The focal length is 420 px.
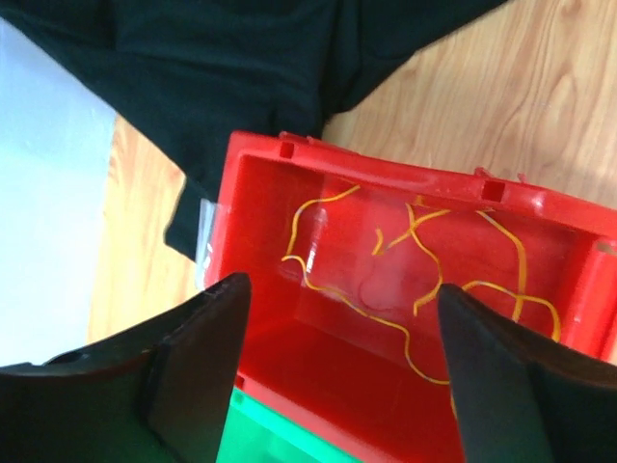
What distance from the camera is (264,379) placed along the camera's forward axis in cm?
20.0

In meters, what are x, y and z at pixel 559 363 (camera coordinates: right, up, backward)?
(0.047, -0.025, -0.073)

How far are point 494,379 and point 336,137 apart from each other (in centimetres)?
19.3

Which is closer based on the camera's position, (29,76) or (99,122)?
(29,76)

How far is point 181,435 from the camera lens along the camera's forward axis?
96 mm

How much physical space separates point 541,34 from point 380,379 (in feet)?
0.631

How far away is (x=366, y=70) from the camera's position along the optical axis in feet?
0.769

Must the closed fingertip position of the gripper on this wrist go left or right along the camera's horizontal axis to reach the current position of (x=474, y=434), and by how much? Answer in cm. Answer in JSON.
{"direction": "right", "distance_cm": 3.0}

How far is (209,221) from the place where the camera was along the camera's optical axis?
0.681ft

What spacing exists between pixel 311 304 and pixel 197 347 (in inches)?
6.55

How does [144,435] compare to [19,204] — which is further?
[19,204]

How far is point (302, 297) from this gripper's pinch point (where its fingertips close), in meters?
0.124

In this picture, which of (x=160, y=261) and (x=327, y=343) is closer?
(x=327, y=343)

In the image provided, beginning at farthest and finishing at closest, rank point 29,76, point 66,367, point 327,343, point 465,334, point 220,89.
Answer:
1. point 29,76
2. point 327,343
3. point 220,89
4. point 465,334
5. point 66,367

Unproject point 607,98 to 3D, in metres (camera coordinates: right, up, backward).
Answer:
(0.138, 0.061, -0.179)

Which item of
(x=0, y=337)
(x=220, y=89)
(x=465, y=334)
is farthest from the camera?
(x=0, y=337)

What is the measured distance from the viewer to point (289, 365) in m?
0.216

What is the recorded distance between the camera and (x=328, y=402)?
0.619ft

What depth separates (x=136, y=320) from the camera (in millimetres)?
372

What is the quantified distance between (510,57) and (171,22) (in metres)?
0.165

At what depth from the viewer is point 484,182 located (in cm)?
13.9

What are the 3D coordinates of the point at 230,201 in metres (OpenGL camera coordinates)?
(-0.036, 0.014, -0.201)

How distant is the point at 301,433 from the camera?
18.5 cm

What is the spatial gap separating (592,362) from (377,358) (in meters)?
0.172

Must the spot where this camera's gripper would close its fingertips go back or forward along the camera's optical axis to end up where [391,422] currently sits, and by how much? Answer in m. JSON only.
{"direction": "forward", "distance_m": 0.032}

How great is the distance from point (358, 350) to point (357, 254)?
0.057 metres

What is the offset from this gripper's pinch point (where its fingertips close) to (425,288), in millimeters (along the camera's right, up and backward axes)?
(53, -12, -78)
